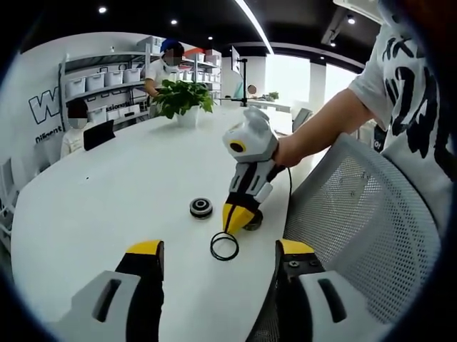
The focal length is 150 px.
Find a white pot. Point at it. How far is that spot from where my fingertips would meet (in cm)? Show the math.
Where the fingertips would meet: at (230, 243), depth ≈ 11.6 cm
White pot: at (188, 120), depth ≈ 84.8 cm
Forward = object depth - fingertip depth = 84.8 - 11.6 = 73.2 cm
Right of the fingertips ≈ -23.2 cm
Down from the fingertips ≈ -37.4 cm
Distance = √(forward² + right² + down²) = √(73.2² + (-23.2)² + (-37.4)²) = 85.4 cm
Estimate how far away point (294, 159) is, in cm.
25.9
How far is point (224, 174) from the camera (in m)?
0.41
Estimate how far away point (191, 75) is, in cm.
301.3
